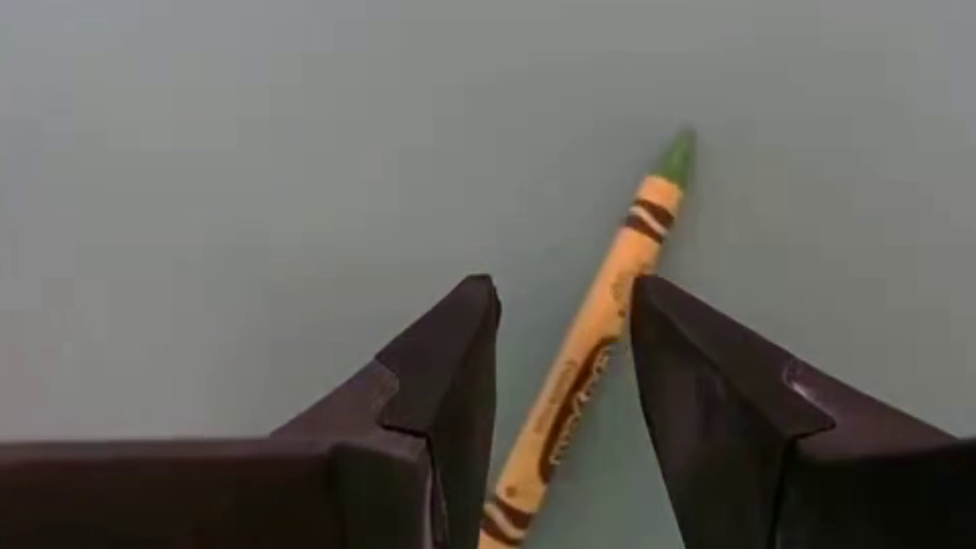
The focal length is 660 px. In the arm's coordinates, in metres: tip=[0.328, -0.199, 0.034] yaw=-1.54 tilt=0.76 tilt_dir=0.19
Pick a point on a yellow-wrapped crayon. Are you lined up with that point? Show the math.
Yellow-wrapped crayon: pixel (596, 329)
Where the gripper would land if it went straight down: (571, 335)
Offset right in the picture: about 0.005 m
Offset up in the picture: about 0.001 m
Picture right, in the arm's axes = (cos(yaw), sin(yaw)) = (cos(-1.54), sin(-1.54)) = (0.031, -1.000)
Picture up, in the arm's axes = (-sin(yaw), cos(yaw)) = (1.000, 0.031)
Move = offset right * picture right + offset up * picture up = 0.005 * (0.031, -1.000) + 0.001 * (1.000, 0.031) = (0.001, -0.005) m
Target = tip + move = (0.328, -0.199) + (0.001, -0.005) = (0.329, -0.204) m
Distance to move = sqrt(0.001^2 + (-0.005)^2) = 0.005 m
Lined up (within 0.02 m)? 0.005 < 0.02, so yes
